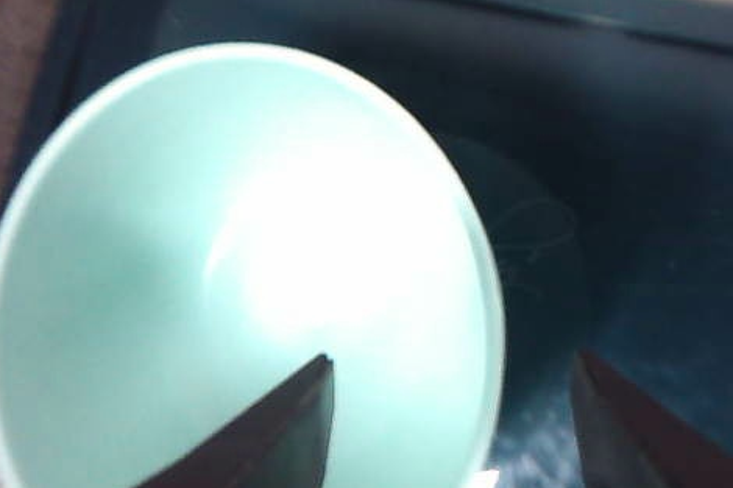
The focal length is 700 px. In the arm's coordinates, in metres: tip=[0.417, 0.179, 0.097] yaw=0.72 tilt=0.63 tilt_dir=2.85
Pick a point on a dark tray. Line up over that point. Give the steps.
Dark tray: at (702, 178)
Spot straight below the gripper: (476, 370)
Error right in the picture ~ 0.042 m
Error up in the picture ~ 0.043 m
Picture right, in the arm's axes = (cos(yaw), sin(yaw)) = (cos(0.72), sin(0.72)) = (0.752, 0.659)
Picture up, in the arm's axes = (-sin(yaw), cos(yaw)) = (-0.659, 0.752)
Move = error right * picture right + error up * picture up = 0.042 * (0.752, 0.659) + 0.043 * (-0.659, 0.752) = (0.003, 0.060) m
Target = tip + move = (0.417, 0.179) + (0.003, 0.060) = (0.420, 0.239) m
Distance to move = sqrt(0.003**2 + 0.060**2) = 0.060 m
Already lined up (within 0.02 m)? 0.060 >= 0.02, so no
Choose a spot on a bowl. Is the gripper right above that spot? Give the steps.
Bowl: at (240, 212)
Spot straight below the gripper: (476, 370)
Error right in the picture ~ -0.079 m
Error up in the picture ~ 0.037 m
Picture right, in the arm's axes = (cos(yaw), sin(yaw)) = (cos(0.72), sin(0.72)) = (0.752, 0.659)
Picture up, in the arm's axes = (-sin(yaw), cos(yaw)) = (-0.659, 0.752)
Move = error right * picture right + error up * picture up = -0.079 * (0.752, 0.659) + 0.037 * (-0.659, 0.752) = (-0.084, -0.024) m
Target = tip + move = (0.417, 0.179) + (-0.084, -0.024) = (0.333, 0.155) m
Distance to move = sqrt((-0.084)**2 + (-0.024)**2) = 0.087 m
Lined up (within 0.02 m)? 0.087 >= 0.02, so no
